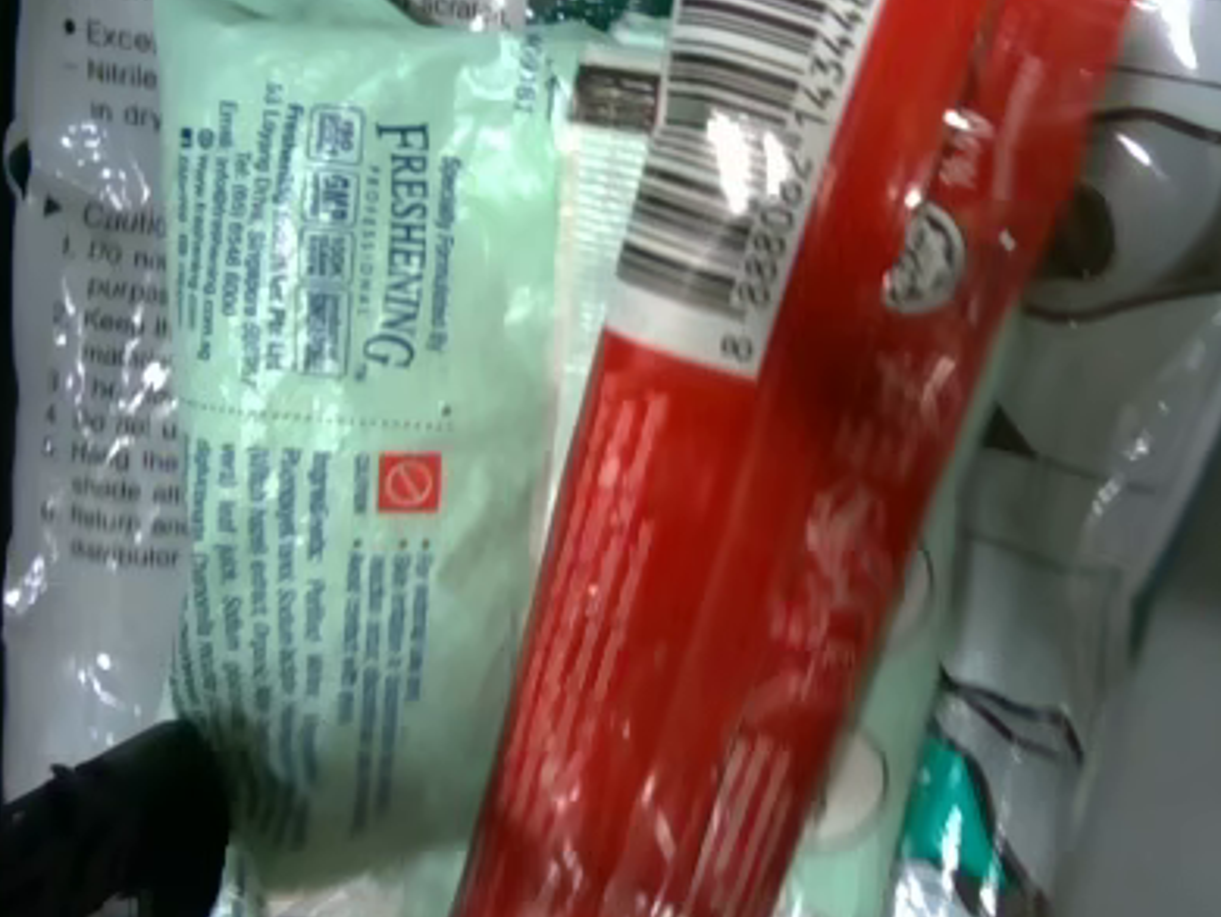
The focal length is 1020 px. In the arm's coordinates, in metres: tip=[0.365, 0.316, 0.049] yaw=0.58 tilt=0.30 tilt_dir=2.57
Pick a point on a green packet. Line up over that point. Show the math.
Green packet: pixel (361, 151)
Spot straight below the gripper: (746, 774)
Gap right in the image ≈ -0.031 m
Gap up in the image ≈ 0.056 m
Image right, in the arm's axes = (cos(yaw), sin(yaw)) = (cos(0.58), sin(0.58)) = (0.836, 0.548)
Image up, in the arm's axes = (-sin(yaw), cos(yaw)) = (-0.548, 0.836)
Move = gap right × image right + gap up × image up = -0.031 × (0.836, 0.548) + 0.056 × (-0.548, 0.836) = (-0.057, 0.030) m
New position = tip + move = (0.365, 0.316) + (-0.057, 0.030) = (0.308, 0.346) m
Distance to move = √((-0.057)² + 0.030²) = 0.064 m
Lined up before the move (within 0.02 m)? 0.064 ≥ 0.02, so no
